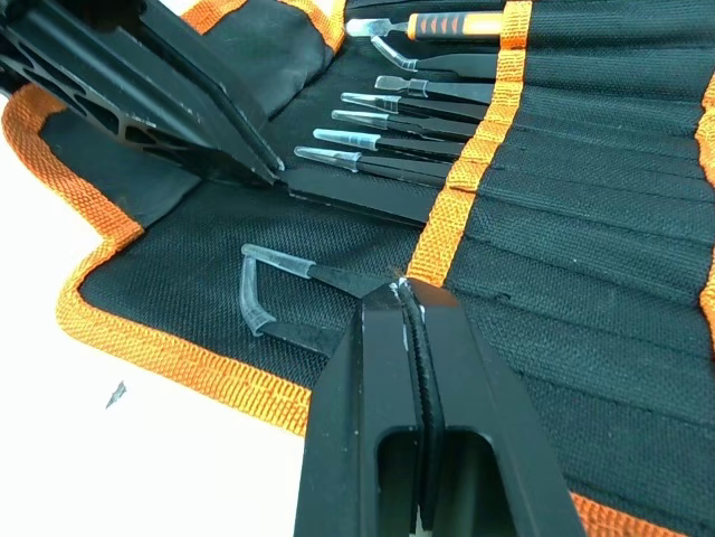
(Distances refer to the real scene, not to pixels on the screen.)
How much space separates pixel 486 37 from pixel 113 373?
0.17 m

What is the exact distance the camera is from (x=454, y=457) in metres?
0.06

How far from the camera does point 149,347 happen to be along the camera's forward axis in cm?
11.0

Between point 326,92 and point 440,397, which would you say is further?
point 326,92

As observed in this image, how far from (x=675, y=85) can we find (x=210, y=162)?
158 millimetres

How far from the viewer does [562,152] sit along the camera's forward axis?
0.474ft

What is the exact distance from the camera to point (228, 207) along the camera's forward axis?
0.462 feet

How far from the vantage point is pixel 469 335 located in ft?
0.24

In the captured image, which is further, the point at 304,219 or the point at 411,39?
the point at 411,39

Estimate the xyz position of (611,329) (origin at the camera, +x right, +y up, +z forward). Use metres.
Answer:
(0.058, -0.013, 0.102)

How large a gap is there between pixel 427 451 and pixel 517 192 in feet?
0.30

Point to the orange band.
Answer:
(446, 218)

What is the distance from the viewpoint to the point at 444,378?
0.212ft

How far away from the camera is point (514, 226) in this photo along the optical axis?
0.12 m

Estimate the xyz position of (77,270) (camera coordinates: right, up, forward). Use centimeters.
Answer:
(-8.0, 0.1, 12.6)

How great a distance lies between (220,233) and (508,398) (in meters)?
0.10

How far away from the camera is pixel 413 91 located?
181 millimetres

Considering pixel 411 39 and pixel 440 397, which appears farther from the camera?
pixel 411 39

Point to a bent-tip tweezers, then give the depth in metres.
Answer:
[284, 262], 0.123 metres
